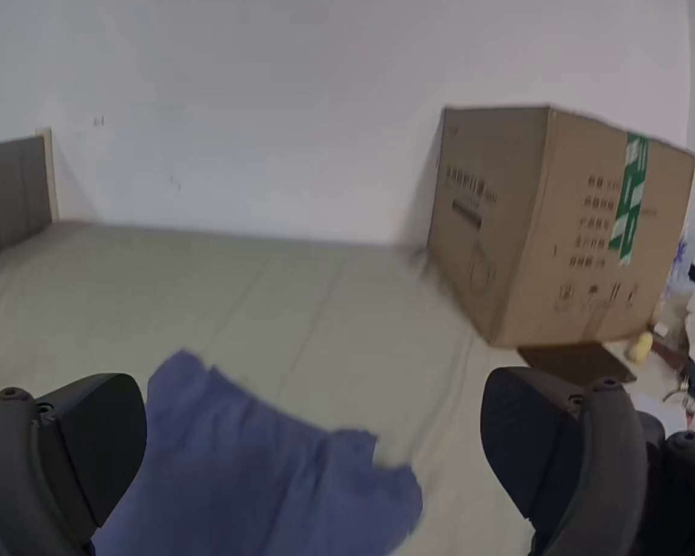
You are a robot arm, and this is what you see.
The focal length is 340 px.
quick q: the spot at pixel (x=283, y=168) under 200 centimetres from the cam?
yes
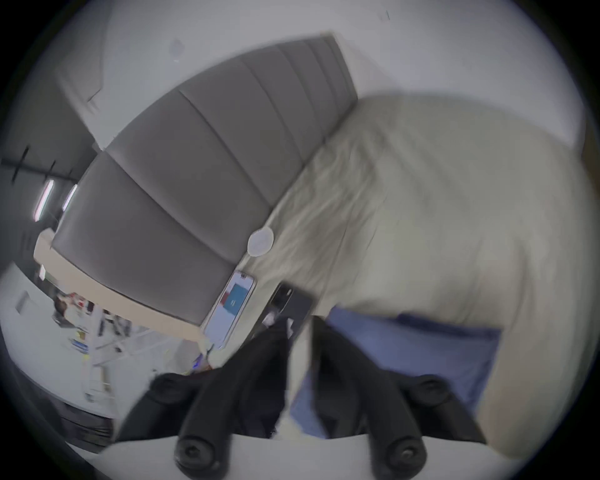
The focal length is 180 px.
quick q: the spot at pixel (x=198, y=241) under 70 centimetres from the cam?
yes
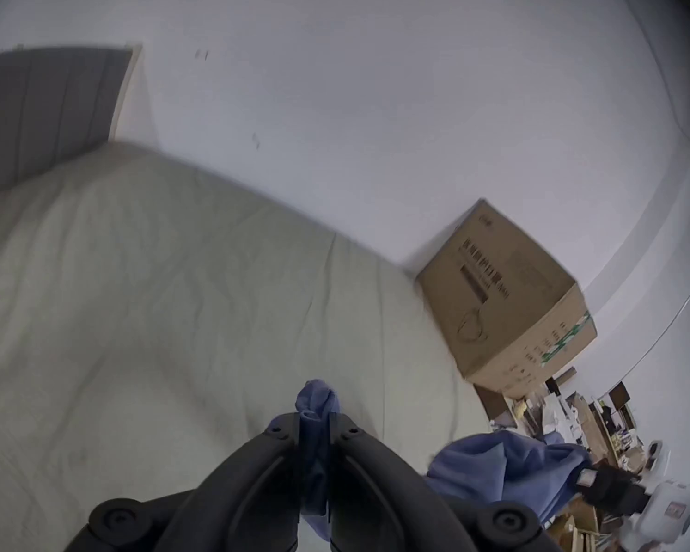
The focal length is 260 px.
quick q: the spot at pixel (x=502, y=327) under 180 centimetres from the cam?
yes
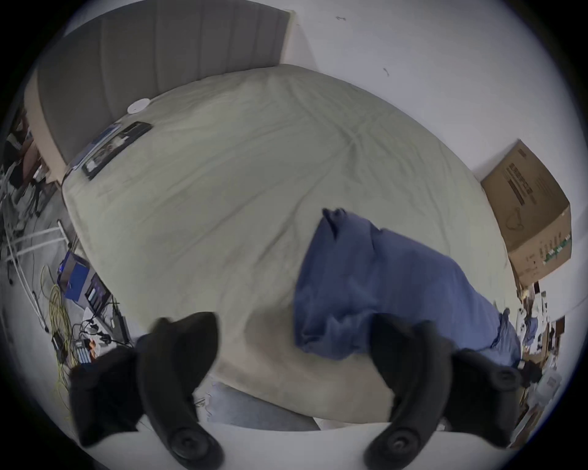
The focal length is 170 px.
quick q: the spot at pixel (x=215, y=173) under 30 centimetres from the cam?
yes
